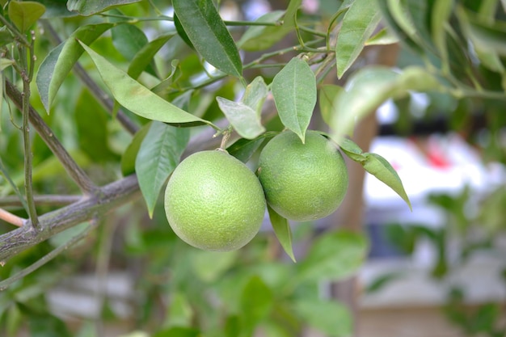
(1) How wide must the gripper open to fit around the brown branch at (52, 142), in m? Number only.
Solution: 0.008
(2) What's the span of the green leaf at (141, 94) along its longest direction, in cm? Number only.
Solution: 9.3
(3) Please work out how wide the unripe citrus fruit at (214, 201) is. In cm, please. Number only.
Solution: 5.8
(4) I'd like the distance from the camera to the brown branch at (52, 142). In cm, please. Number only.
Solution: 56.7
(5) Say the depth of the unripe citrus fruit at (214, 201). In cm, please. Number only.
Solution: 51.0
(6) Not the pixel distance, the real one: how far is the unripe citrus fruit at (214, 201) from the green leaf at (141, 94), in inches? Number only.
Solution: 3.0
